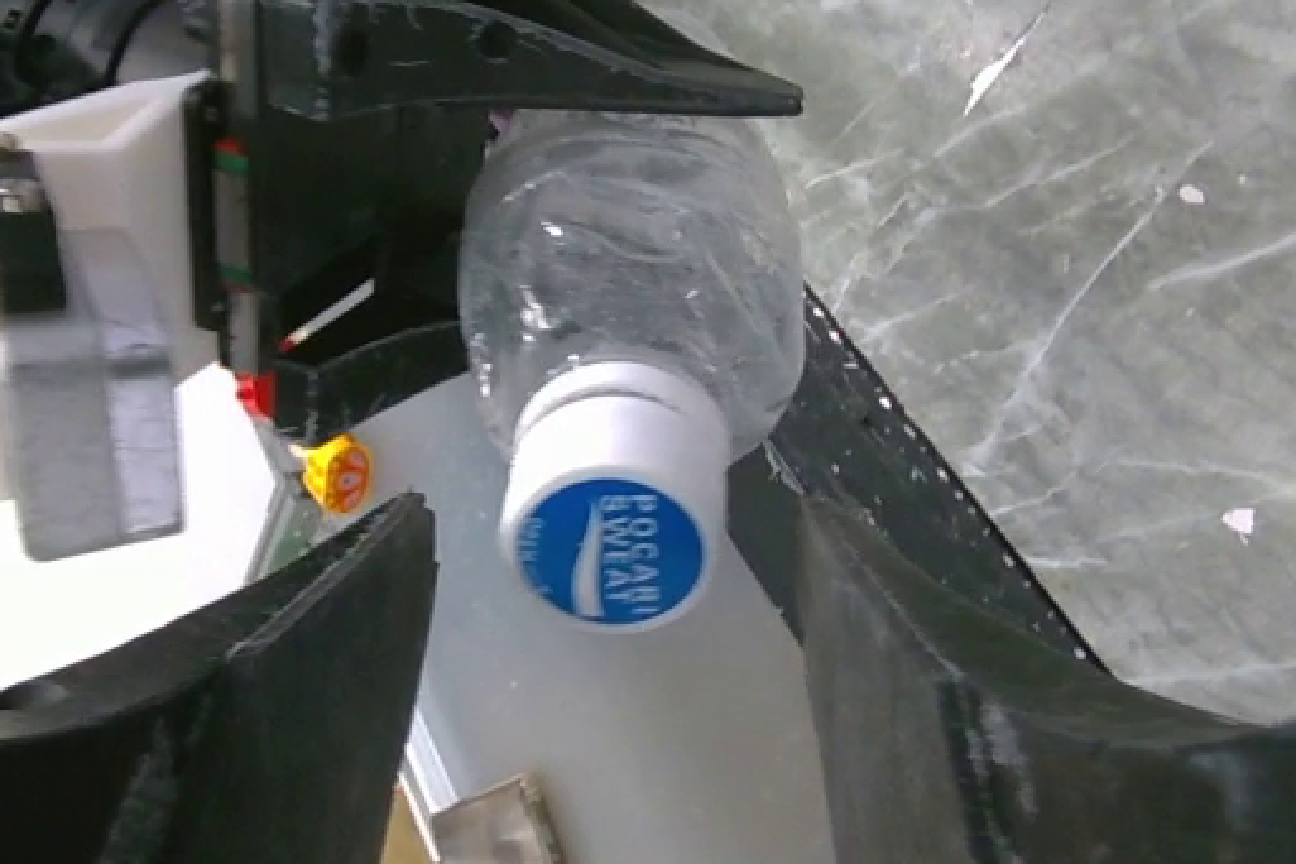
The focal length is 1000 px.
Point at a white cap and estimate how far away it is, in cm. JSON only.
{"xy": [622, 448], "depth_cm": 13.9}
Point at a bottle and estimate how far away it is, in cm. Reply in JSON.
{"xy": [627, 264], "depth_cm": 19.0}
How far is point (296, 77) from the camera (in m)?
0.171
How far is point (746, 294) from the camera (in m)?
0.195
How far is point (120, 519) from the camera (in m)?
0.154
